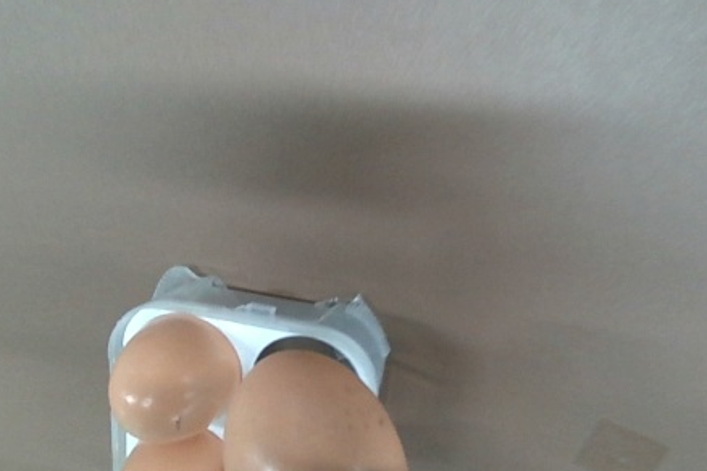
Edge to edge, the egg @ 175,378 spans 45 millimeters.
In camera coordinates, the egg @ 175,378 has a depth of 209 millimeters.
